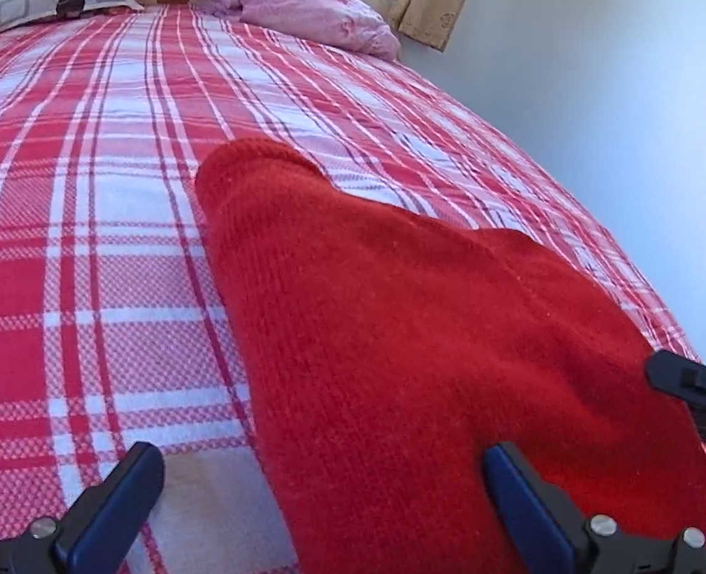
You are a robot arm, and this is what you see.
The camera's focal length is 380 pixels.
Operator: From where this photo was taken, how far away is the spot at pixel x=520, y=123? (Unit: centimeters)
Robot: Close to 164.4cm.
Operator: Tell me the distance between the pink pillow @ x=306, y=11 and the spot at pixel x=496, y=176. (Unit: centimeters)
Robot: Roughly 78.2cm in a straight line.
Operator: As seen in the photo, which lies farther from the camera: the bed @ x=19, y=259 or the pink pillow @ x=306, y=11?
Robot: The farther one is the pink pillow.
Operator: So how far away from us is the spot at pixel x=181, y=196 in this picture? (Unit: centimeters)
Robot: Looks like 19.9cm.
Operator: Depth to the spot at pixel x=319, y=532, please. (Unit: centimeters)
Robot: It's roughly 8.1cm from the lens.
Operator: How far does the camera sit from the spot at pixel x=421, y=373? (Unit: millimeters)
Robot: Looks like 108mm.
